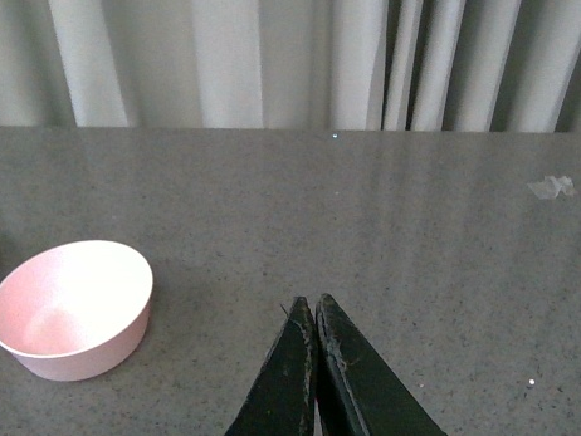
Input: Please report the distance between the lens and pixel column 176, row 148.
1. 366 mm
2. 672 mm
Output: 2.
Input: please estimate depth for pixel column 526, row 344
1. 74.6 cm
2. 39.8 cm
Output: 2.
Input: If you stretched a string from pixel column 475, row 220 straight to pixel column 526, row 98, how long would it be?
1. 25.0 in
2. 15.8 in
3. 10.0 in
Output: 3.
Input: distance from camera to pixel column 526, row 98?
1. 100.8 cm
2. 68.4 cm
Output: 2.
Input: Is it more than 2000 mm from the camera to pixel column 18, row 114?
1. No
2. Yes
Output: 1.
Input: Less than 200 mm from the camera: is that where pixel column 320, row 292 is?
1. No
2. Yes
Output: 1.
